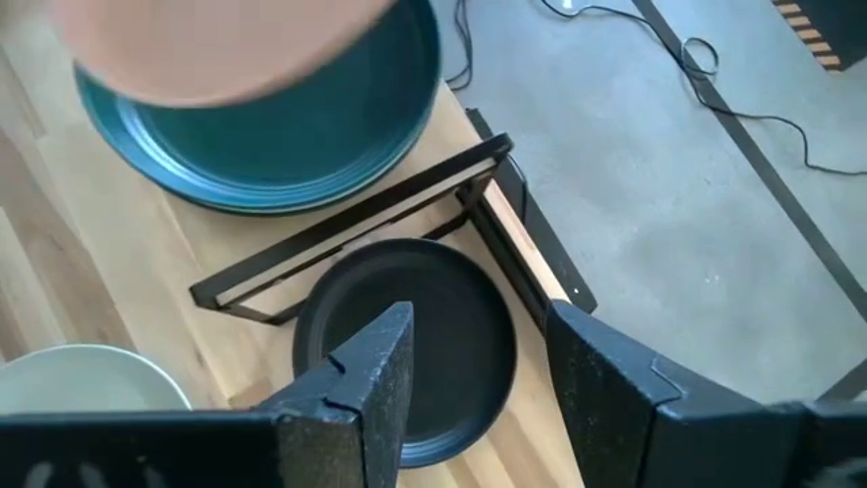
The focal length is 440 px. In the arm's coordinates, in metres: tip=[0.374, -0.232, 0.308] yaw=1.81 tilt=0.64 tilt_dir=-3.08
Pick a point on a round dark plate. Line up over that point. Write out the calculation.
Round dark plate: pixel (275, 155)
Going straight down, the gripper lands at: (409, 355)
Gap right in the image ≈ -0.092 m
Gap up in the image ≈ 0.109 m
Image right, in the arm's axes = (cos(yaw), sin(yaw)) = (cos(1.81), sin(1.81)) = (-0.237, 0.972)
Image up, in the arm's axes = (-sin(yaw), cos(yaw)) = (-0.972, -0.237)
Move = gap right · image right + gap up · image up = -0.092 · (-0.237, 0.972) + 0.109 · (-0.972, -0.237) = (-0.084, -0.115) m
Target = tip + move = (0.374, -0.232) + (-0.084, -0.115) = (0.290, -0.347) m
Length of the move = √((-0.084)² + (-0.115)²) = 0.142 m
Lined up to begin with (within 0.02 m)? 0.142 ≥ 0.02, so no
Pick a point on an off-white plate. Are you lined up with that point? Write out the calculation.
Off-white plate: pixel (79, 377)
Going straight down, the gripper lands at: (409, 355)
Gap right in the image ≈ -0.275 m
Gap up in the image ≈ -0.021 m
Image right, in the arm's axes = (cos(yaw), sin(yaw)) = (cos(1.81), sin(1.81)) = (-0.237, 0.972)
Image up, in the arm's axes = (-sin(yaw), cos(yaw)) = (-0.972, -0.237)
Move = gap right · image right + gap up · image up = -0.275 · (-0.237, 0.972) + (-0.021) · (-0.972, -0.237) = (0.086, -0.262) m
Target = tip + move = (0.374, -0.232) + (0.086, -0.262) = (0.460, -0.494) m
Length of the move = √(0.086² + (-0.262)²) = 0.276 m
Lined up (within 0.02 m)? 0.276 ≥ 0.02, so no
